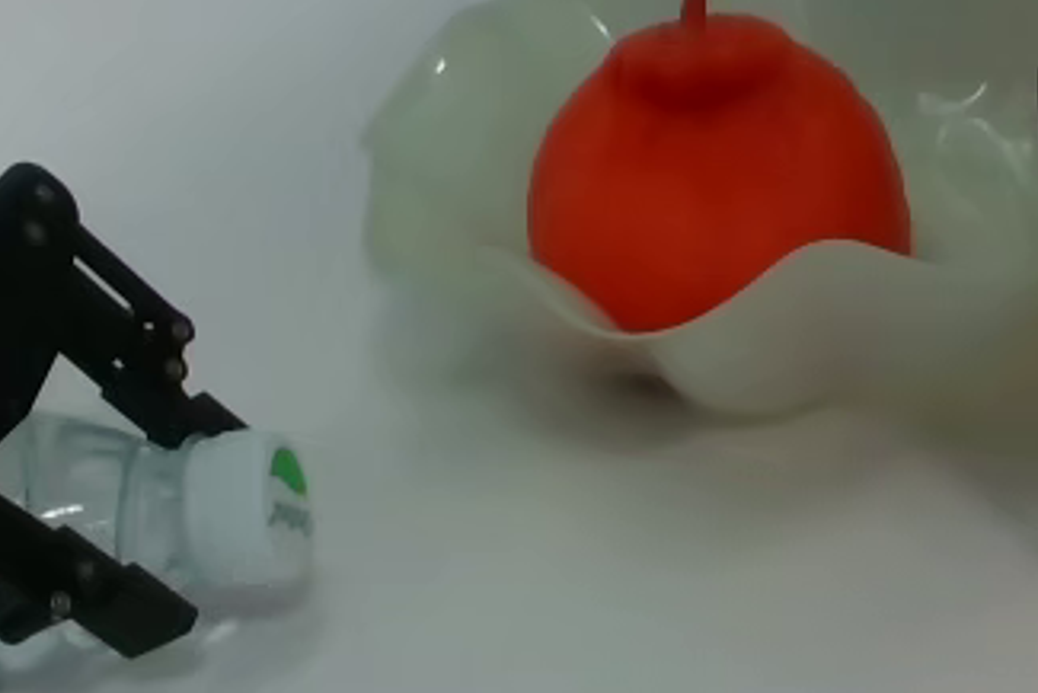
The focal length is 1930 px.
Is the width of the cap at column 250, row 525 larger than 2 in?
no
Must the cap at column 250, row 525 go left or right to be in the horizontal centre of the picture?
right
